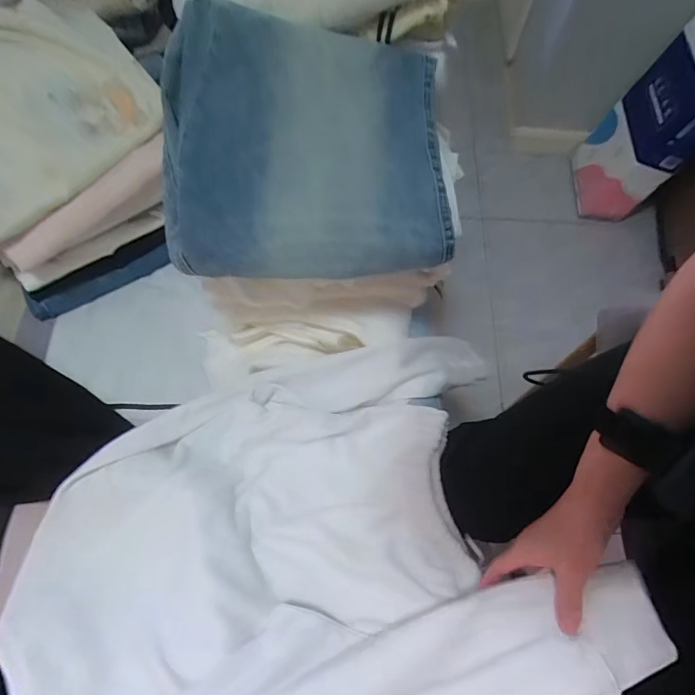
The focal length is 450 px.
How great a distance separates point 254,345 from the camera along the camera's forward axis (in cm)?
61.4

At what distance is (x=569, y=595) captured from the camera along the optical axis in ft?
1.198

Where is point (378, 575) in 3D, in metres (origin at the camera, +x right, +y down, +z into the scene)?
(0.035, 0.255, 0.484)

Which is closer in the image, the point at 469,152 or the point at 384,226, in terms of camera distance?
the point at 384,226

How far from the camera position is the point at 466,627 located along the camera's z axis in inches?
15.87

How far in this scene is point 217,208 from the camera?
0.425 metres

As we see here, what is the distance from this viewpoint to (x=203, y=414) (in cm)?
55.3

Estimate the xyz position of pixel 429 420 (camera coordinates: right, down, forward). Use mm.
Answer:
(99, 89, 541)

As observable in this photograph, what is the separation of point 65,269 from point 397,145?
0.460 metres

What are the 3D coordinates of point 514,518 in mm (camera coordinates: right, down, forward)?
(199, 205, 522)

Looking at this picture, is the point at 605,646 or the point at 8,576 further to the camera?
the point at 8,576

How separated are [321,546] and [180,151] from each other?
428 mm

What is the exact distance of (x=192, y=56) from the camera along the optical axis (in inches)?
17.23

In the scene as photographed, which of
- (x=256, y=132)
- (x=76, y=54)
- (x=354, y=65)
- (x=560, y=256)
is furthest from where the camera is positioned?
(x=560, y=256)

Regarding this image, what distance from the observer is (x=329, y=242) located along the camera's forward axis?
437 millimetres

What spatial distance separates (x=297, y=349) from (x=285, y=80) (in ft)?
0.967

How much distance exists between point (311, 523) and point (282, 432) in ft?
0.379

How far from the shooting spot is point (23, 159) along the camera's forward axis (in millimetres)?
555

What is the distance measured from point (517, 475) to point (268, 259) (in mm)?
371

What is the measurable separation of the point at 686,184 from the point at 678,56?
10.31 inches

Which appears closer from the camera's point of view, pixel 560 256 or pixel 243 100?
pixel 243 100

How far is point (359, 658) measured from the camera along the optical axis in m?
0.402

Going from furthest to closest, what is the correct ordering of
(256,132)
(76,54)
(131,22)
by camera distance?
(131,22) → (76,54) → (256,132)
